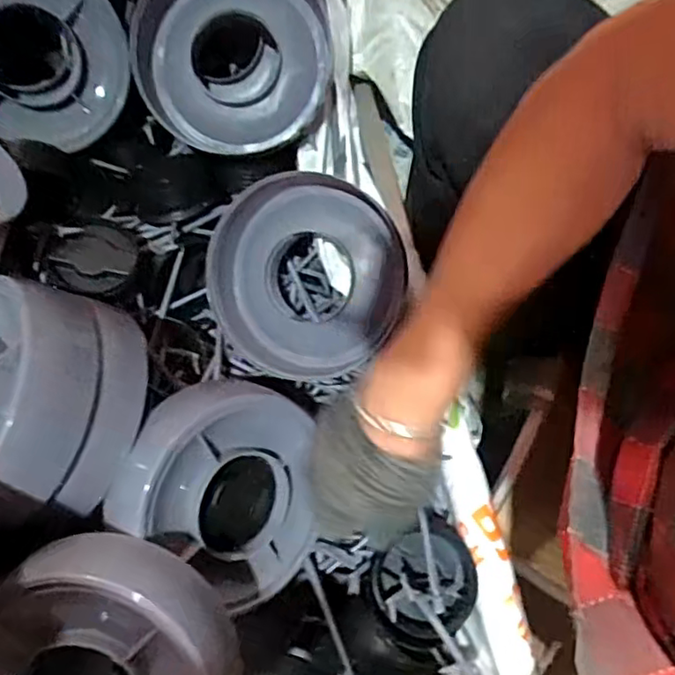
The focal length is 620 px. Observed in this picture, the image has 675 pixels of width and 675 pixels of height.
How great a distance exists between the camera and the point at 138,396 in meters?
0.418

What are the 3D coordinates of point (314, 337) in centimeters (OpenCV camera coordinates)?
(-1.9, 0.0, 51.4)

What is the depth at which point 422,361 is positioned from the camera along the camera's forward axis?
338mm

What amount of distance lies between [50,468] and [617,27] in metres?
0.376

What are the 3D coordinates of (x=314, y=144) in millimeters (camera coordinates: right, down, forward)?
(-20, -166, 533)

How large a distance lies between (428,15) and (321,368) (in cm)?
34.4

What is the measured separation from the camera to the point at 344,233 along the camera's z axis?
49.9 cm

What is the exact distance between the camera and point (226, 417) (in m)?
0.403

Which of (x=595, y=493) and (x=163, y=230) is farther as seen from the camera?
(x=163, y=230)

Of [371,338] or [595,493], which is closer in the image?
[595,493]

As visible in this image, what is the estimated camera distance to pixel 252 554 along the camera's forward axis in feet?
1.422

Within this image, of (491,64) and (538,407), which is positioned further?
(538,407)

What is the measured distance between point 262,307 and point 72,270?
0.491ft

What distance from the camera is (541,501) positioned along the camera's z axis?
55.9 cm

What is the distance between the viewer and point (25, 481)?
355mm

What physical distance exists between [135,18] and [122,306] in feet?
0.775

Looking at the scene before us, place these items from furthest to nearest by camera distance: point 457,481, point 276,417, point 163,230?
point 163,230 > point 457,481 > point 276,417

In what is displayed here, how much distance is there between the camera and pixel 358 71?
589 mm

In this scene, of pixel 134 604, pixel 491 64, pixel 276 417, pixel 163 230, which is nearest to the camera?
pixel 134 604

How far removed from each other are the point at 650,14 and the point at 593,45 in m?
0.027

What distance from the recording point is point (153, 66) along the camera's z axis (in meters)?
0.528

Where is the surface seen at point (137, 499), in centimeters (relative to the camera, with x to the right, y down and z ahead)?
(-13.0, 10.5, 40.3)

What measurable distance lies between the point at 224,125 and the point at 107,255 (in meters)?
0.152
